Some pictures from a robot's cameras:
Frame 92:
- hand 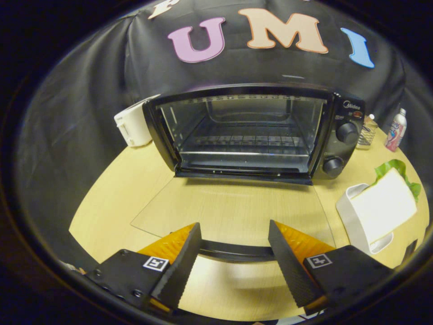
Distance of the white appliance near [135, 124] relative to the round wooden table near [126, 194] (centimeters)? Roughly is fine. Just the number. 27
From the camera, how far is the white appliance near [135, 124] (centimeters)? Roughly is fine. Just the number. 43
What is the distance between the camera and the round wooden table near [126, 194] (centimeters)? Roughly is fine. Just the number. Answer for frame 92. 31
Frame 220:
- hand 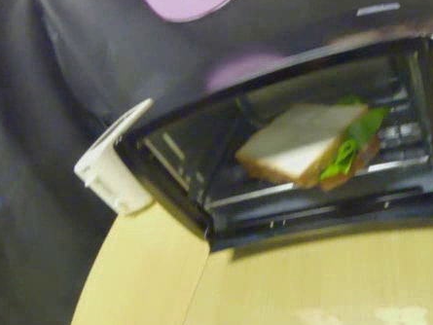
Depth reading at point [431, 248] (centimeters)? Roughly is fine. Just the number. 22
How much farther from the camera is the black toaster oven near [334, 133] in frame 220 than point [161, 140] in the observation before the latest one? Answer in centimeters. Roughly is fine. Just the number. 4
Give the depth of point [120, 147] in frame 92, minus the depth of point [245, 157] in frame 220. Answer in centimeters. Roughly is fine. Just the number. 46
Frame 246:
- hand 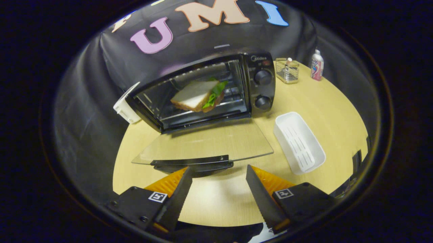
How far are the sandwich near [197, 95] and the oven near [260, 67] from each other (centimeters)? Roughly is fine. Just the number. 17
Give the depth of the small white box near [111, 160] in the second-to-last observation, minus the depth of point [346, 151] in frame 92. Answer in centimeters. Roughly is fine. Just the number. 39
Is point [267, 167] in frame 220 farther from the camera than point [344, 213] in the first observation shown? yes
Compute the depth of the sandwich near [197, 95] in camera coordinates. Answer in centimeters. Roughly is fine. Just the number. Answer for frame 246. 27
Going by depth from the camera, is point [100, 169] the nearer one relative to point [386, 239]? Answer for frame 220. no
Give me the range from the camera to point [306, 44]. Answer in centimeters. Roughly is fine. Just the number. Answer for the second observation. 24
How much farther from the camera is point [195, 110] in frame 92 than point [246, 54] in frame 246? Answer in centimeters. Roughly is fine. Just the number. 18
